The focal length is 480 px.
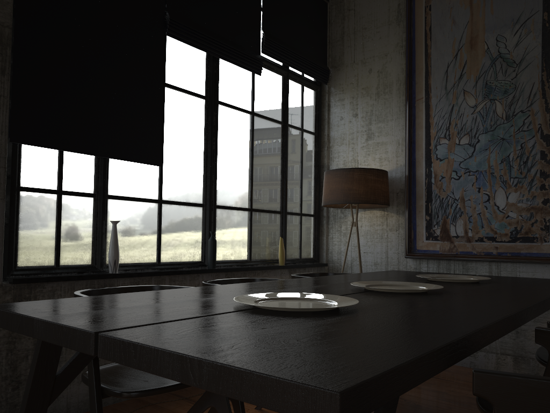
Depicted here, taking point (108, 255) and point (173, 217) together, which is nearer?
point (108, 255)

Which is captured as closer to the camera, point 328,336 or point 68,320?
point 328,336

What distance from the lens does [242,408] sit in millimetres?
2765

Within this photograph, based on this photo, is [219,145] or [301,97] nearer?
[219,145]

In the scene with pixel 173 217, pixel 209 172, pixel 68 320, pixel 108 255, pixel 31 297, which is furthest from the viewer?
pixel 209 172

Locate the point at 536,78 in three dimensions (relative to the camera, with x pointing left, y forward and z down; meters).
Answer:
(-2.52, 4.58, -1.38)

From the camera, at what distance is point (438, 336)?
138 cm

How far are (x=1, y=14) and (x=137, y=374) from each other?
245 centimetres

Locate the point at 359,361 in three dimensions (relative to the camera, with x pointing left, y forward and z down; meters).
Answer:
(-0.19, 1.08, 0.32)

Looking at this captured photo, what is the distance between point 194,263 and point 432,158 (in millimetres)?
2794

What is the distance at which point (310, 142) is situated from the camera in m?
5.97

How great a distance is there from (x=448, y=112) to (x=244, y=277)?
2.78 m

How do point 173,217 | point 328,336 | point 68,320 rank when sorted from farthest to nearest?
1. point 173,217
2. point 68,320
3. point 328,336

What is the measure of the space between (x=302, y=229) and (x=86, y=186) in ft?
9.28

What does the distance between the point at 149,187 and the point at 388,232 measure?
2.84 meters

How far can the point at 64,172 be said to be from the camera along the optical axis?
3.48 meters

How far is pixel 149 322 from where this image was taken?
1.54 m

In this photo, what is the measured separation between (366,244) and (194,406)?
3417 mm

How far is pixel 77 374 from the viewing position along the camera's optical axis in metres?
2.04

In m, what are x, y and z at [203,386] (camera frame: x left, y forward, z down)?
(0.16, 1.08, 0.37)

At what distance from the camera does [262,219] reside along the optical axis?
523cm

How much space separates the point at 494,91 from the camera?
15.8 ft

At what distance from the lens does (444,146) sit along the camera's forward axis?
5113 millimetres
